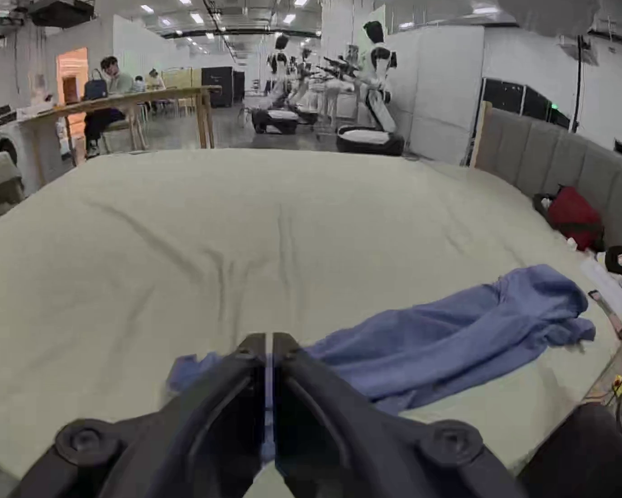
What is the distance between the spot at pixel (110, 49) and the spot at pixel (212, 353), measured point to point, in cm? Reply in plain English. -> The spot at pixel (212, 353) lies at a distance from the spot at pixel (110, 49) of about 731.2 cm.
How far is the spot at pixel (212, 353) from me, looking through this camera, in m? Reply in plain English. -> In camera coordinates, the spot at pixel (212, 353) has a depth of 0.255 m.
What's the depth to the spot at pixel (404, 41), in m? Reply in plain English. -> Relative to the camera, the spot at pixel (404, 41) sits at a depth of 2.657 m.
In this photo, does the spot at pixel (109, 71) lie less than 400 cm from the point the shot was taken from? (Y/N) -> Y
